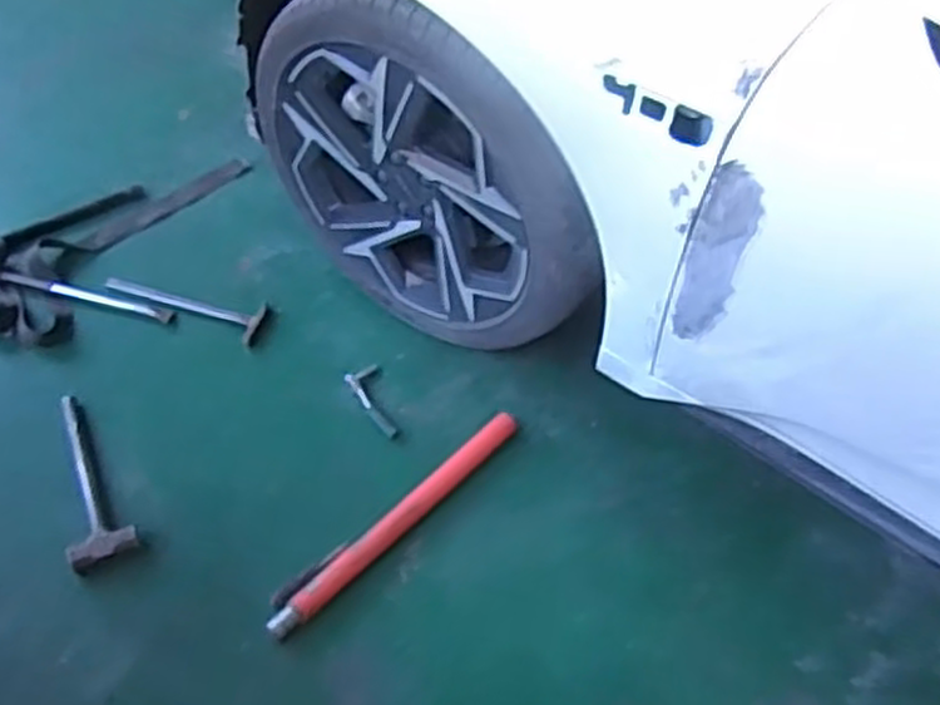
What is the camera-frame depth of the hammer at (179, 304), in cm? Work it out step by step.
Edge pixels: (104, 286), (270, 313)
True span parallel to the image plane ≈ 31.7 cm
Apparent span = sqrt((270 - 104)^2 + (313 - 286)^2) = 168 px
Focal length ≈ 930 px
Depth = focal length * true span / apparent span = 930 * 31.7 / 168 = 175.5 cm
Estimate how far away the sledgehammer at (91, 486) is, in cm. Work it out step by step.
Edge pixels: (63, 396), (132, 550)
True span parallel to the image plane ≈ 27.4 cm
Apparent span = sqrt((132 - 63)^2 + (550 - 396)^2) = 169 px
Depth = focal length * true span / apparent span = 930 * 27.4 / 169 = 150.8 cm
